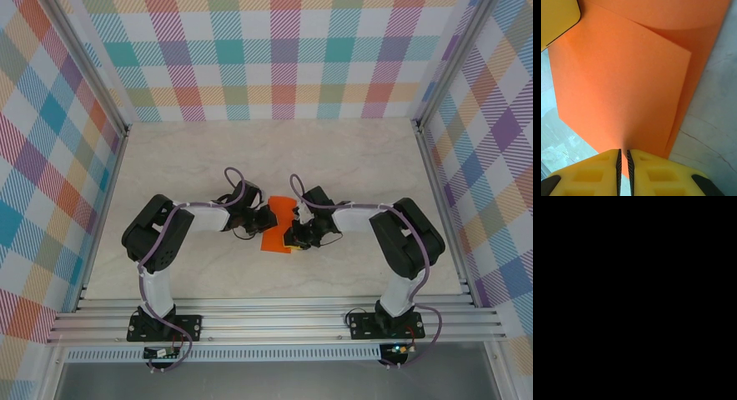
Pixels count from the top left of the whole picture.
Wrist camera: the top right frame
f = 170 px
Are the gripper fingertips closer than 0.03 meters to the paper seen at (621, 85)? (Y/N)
N
